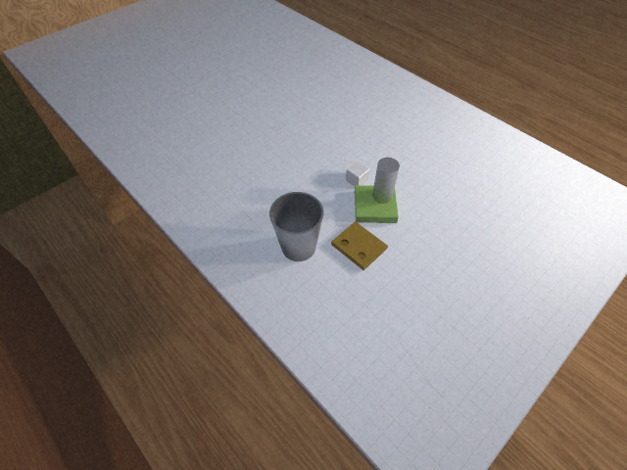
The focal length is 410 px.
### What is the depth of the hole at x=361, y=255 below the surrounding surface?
0.4 cm.

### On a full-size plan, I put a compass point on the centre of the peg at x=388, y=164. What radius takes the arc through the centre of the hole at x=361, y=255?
11.9 cm.

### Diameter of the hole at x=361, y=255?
1.3 cm.

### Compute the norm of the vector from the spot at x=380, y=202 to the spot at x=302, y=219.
13.4 cm.

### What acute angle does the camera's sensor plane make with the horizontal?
36°.

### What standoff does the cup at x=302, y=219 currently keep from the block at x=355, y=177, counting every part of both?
12.4 cm.

